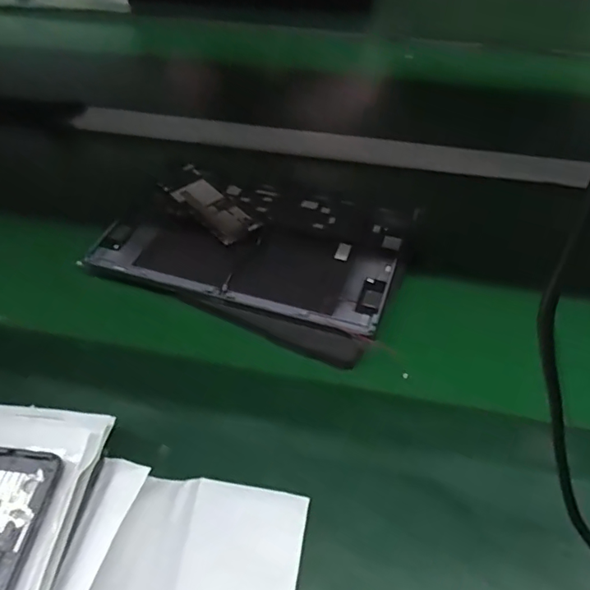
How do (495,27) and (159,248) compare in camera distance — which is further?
(495,27)

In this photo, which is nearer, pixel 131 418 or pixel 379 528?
pixel 379 528

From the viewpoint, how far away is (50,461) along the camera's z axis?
29.8 centimetres

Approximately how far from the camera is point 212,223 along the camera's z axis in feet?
1.596

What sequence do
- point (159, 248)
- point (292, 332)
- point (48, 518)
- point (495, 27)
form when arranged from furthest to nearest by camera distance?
point (495, 27)
point (159, 248)
point (292, 332)
point (48, 518)

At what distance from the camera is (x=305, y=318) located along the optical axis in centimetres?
41.9

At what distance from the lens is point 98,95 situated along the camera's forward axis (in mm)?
957

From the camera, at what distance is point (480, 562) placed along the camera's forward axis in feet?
0.966

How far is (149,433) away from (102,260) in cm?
17.0

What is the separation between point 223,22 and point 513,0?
1.872 ft

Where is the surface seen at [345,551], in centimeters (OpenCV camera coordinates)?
(2.8, 14.3, 29.7)

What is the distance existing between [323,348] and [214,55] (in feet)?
3.012

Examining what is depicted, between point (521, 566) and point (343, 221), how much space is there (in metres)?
0.312

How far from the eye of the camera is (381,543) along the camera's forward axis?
0.986 ft

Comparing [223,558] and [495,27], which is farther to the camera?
[495,27]

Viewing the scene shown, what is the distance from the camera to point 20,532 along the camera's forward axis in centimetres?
27.5

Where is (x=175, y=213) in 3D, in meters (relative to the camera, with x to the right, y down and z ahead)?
(-0.111, -0.076, 0.497)

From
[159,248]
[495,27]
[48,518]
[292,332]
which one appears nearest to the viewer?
[48,518]

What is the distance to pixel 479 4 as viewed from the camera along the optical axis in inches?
40.77

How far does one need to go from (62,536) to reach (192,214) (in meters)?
0.296

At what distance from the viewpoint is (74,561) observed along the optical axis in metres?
0.285

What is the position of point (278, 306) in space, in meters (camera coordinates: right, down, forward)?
(-0.013, 0.009, 0.423)

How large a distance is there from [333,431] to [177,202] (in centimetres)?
27.4
